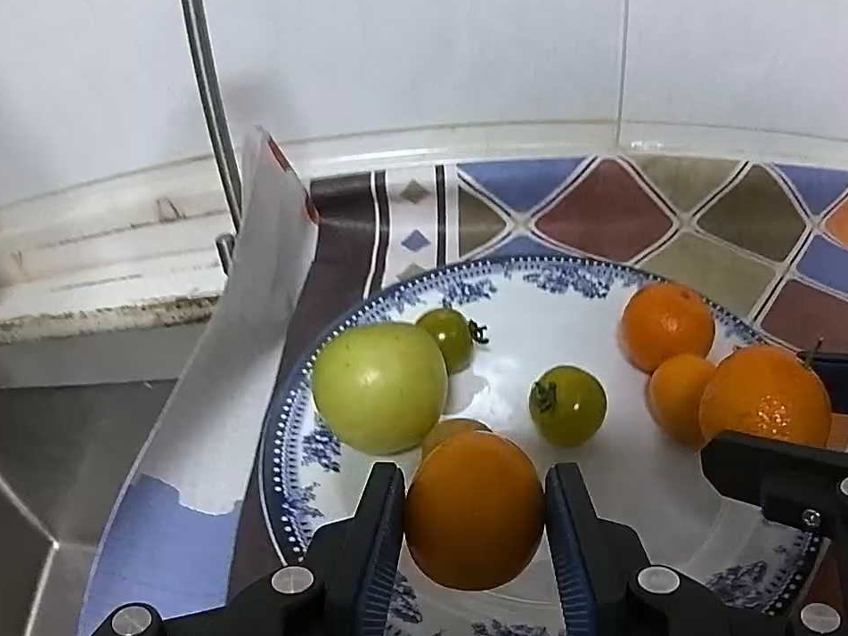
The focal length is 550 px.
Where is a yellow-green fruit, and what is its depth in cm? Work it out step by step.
Location: (379, 379)
Edge pixels: (312, 388), (447, 388)
Size in the image = 447 - 312 = 135 px
True size ~ 4.8 cm
Depth = focal length * true size / size in the image = 550 * 4.8 / 135 = 19.6 cm
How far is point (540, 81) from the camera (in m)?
0.311
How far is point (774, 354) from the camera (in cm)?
13.7
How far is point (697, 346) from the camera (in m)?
0.216
